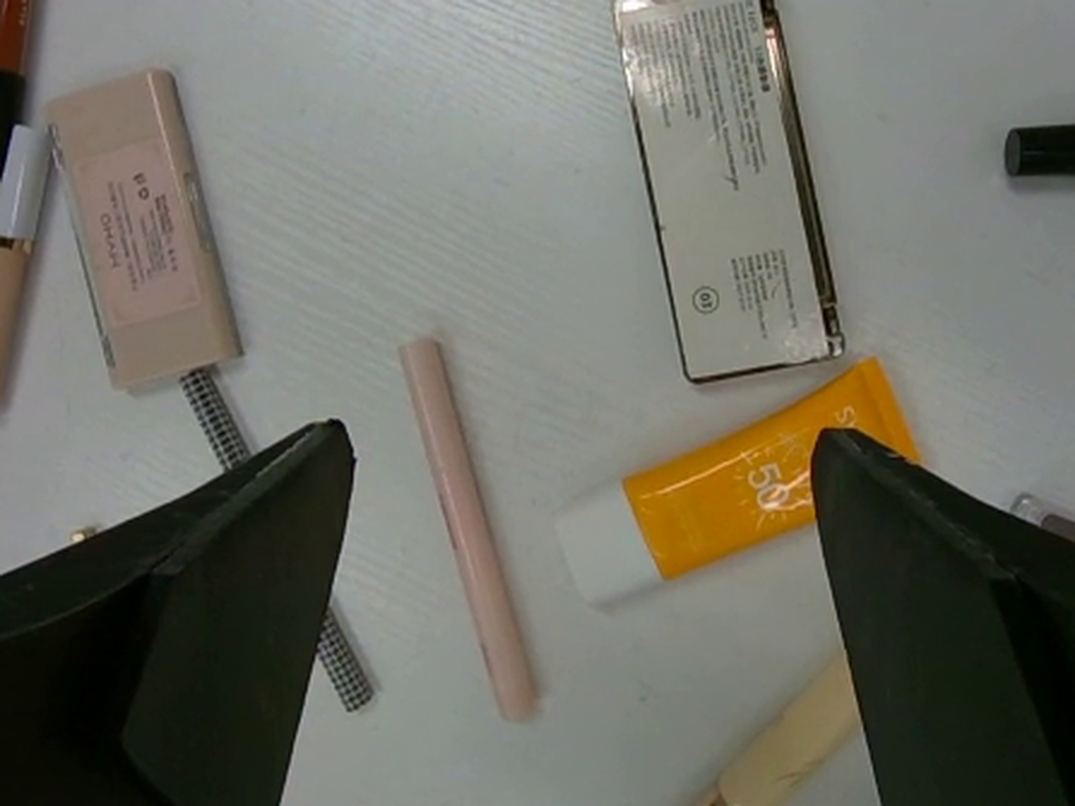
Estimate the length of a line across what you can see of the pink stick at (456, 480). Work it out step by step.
True size ≈ 13.0 cm
Opposite edges: (417, 341), (524, 718)
Size in the image = √((524 − 417)² + (718 − 341)²) = 392 px
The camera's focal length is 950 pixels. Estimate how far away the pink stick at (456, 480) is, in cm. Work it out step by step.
Depth = focal length × true size ÷ size in the image = 950 × 13.0 ÷ 392 = 31.5 cm
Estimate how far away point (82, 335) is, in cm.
33.5
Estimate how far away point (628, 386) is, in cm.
31.3
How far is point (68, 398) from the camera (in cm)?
33.5
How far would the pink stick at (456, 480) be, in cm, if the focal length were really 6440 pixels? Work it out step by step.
Depth = focal length × true size ÷ size in the image = 6440 × 13.0 ÷ 392 = 213.6 cm
